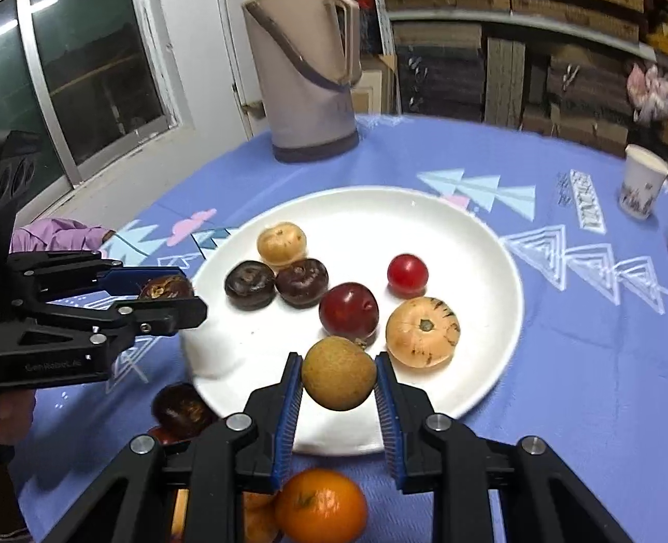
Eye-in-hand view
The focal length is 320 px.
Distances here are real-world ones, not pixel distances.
distance from the spot at (160,372) to the spot at (232,371) is roughly 7.6 centimeters
distance from the spot at (170,436) to the spot at (427,502) is roughly 15.8 centimeters
distance from the spot at (220,319) to the spot at (554,287) is roughly 28.8 centimeters
The estimated depth of the spot at (554,287) from the camera is 23.0 centimeters.
From the lens, the spot at (427,502) is about 13.5 centimeters away.
